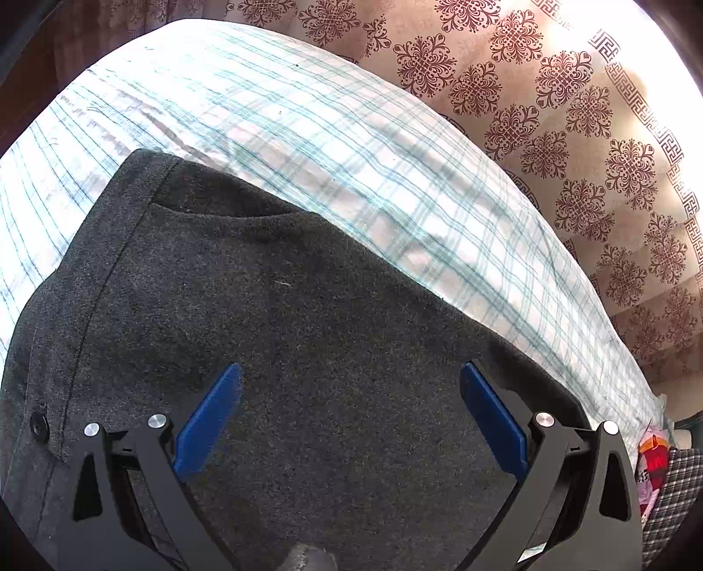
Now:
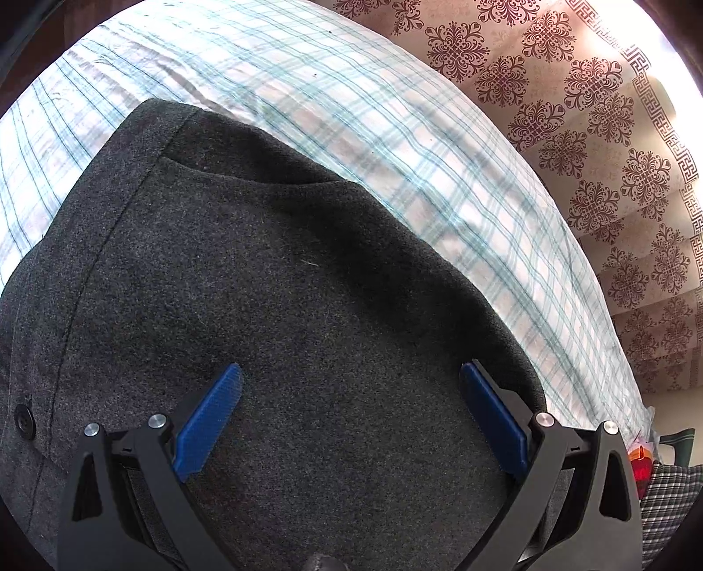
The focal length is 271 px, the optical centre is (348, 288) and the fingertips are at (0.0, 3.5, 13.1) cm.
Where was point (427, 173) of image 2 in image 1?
[389, 192]
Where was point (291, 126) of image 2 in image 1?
[260, 163]
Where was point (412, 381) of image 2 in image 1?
[386, 385]
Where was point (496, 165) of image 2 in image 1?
[462, 175]
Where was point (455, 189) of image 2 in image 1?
[418, 204]
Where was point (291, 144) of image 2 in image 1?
[260, 181]
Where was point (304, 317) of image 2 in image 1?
[278, 332]
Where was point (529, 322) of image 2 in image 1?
[507, 324]
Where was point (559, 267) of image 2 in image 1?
[539, 267]
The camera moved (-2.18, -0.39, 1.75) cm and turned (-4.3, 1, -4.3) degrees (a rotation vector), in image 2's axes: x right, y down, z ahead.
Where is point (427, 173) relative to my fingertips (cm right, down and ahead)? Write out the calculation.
Same point in image 1: (389, 192)
Lens distortion: too large to triangulate
Depth by eye ≈ 17.2 cm
Right of the camera ≈ 5.5 cm
Down from the camera ≈ -8.1 cm
Offset = (right, down, depth) − fingertips = (5.5, -8.1, 17.2) − (0.0, 3.5, 13.1) = (5.5, -11.6, 4.1) cm
Between the fingers? no
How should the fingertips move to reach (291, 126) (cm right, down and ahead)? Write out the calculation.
Same point in image 1: (260, 163)
Lens distortion: too large to triangulate
Depth by eye ≈ 14.1 cm
Right of the camera ≈ -3.5 cm
Down from the camera ≈ -9.9 cm
Offset = (right, down, depth) − fingertips = (-3.5, -9.9, 14.1) − (0.0, 3.5, 13.1) = (-3.5, -13.4, 1.0) cm
Between the fingers? no
